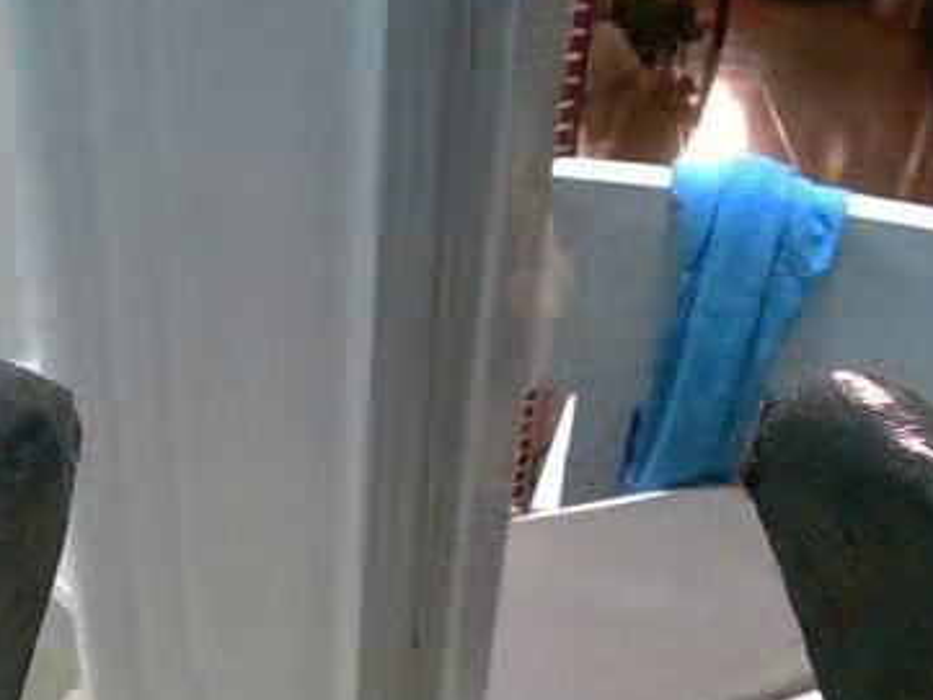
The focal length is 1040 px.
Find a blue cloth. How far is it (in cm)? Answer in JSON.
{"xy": [763, 228], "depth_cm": 67.6}
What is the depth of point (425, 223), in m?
0.262
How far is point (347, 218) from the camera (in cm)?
26.5
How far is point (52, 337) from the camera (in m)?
0.239
